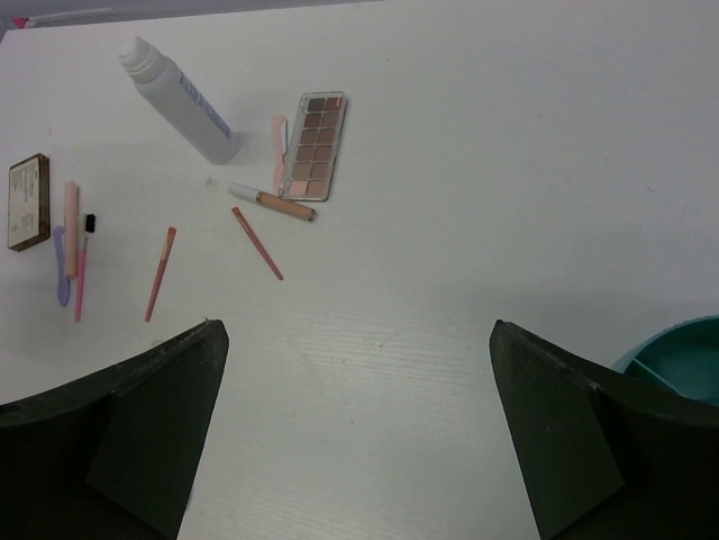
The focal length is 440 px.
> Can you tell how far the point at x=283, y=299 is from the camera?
42.6 cm
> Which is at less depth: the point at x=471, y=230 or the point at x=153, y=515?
the point at x=153, y=515
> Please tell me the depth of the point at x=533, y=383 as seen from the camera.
11.2 cm
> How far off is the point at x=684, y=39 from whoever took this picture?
40.9 cm
